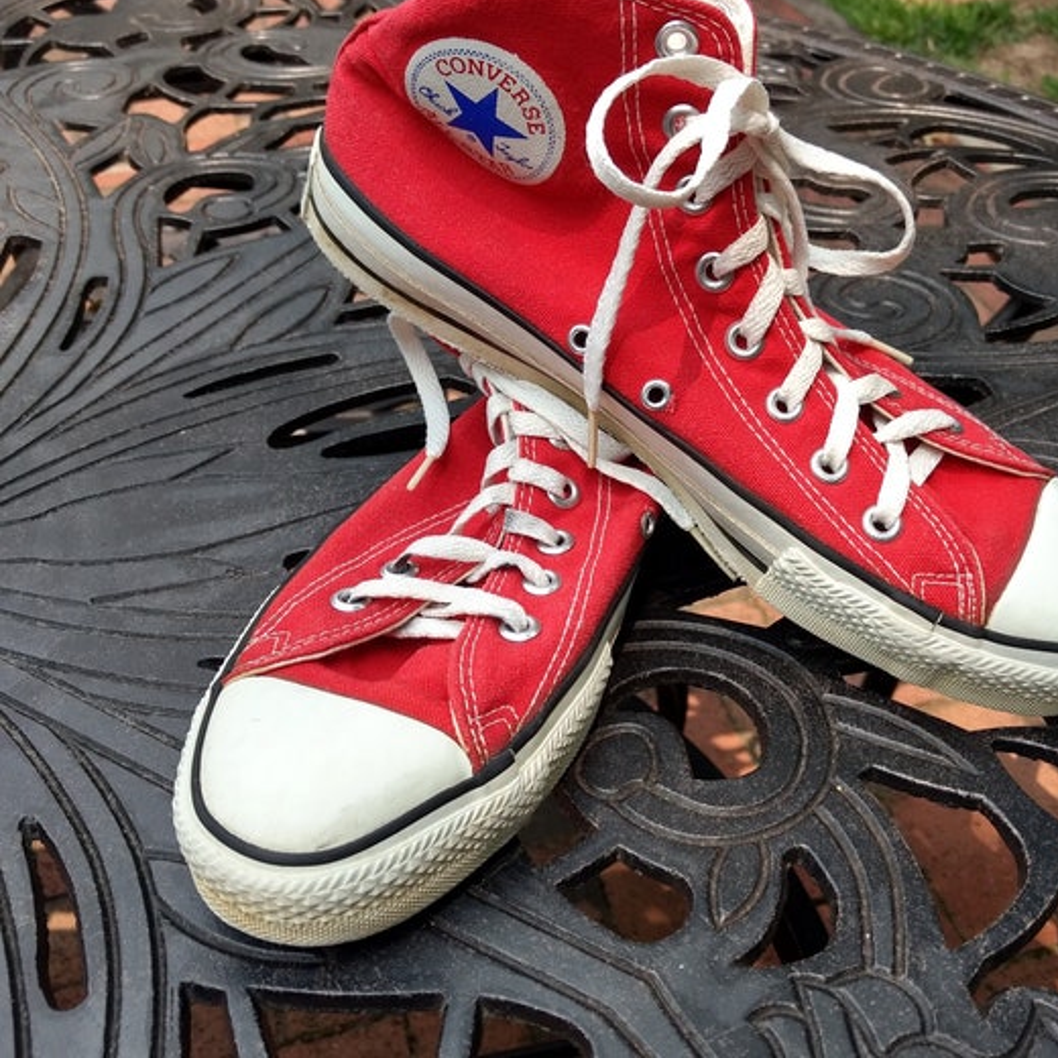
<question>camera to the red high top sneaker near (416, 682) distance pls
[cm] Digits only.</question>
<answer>52.9</answer>
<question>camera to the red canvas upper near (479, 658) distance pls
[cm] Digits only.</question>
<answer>53.8</answer>
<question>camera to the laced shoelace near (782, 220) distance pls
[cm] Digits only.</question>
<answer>61.3</answer>
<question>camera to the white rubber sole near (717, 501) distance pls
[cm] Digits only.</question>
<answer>59.1</answer>
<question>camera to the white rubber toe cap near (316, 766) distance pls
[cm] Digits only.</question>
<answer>50.0</answer>
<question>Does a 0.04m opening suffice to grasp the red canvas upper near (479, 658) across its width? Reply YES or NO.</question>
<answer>NO</answer>
